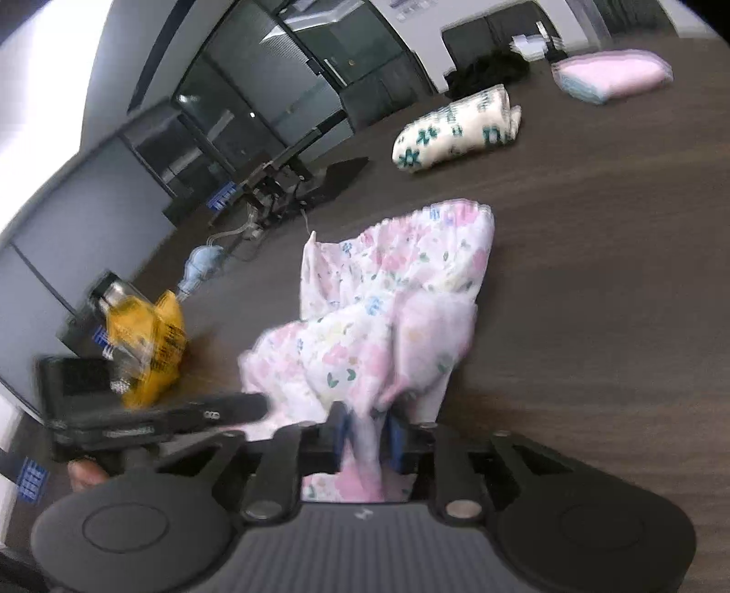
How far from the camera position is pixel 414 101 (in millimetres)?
1257

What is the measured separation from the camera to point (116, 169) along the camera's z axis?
2981 millimetres

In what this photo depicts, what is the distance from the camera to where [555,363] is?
14.6 centimetres

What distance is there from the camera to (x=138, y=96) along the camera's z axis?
101.11 inches

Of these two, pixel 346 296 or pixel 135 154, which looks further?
pixel 135 154

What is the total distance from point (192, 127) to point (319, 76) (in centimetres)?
217.8

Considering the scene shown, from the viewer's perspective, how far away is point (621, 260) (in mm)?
152

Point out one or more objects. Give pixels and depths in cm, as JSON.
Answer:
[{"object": "yellow bag", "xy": [146, 346], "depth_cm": 45.5}]

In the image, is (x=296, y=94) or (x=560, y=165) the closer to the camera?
(x=560, y=165)

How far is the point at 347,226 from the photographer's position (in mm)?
440

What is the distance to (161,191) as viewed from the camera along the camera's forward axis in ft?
11.41

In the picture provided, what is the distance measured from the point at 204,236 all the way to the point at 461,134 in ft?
7.00

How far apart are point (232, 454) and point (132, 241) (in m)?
4.28

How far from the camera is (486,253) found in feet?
0.59

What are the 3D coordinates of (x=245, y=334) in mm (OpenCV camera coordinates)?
(-151, 5, 408)

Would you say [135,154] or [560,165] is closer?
[560,165]

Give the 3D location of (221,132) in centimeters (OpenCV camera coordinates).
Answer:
(-192.2, -265.6, 368.3)

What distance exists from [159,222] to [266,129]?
173.7 centimetres
